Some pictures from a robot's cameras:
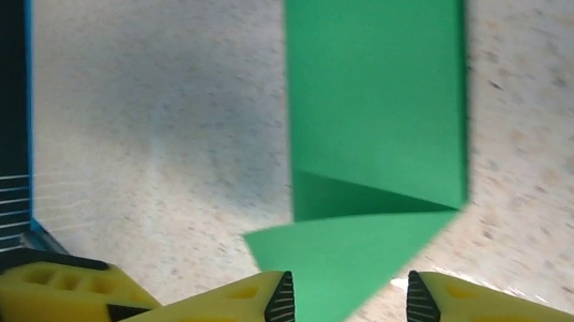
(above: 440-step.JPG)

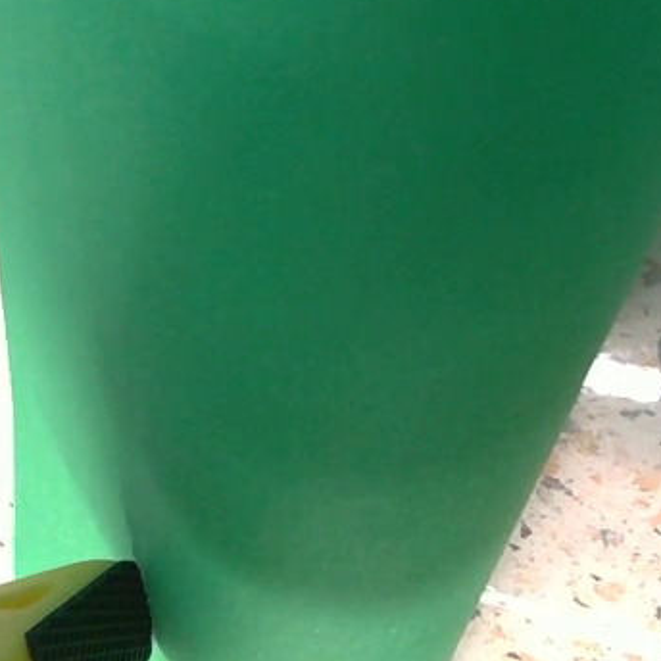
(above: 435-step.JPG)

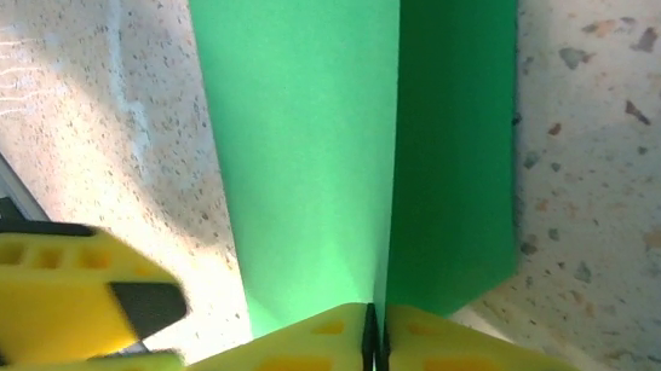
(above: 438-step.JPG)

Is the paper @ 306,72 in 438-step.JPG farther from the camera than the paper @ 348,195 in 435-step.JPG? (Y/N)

Y.

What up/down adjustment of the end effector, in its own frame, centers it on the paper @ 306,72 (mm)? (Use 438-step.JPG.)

Up by 41 mm.

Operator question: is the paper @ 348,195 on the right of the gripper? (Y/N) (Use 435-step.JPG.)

N.

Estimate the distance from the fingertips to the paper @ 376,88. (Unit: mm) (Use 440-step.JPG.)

105 mm.

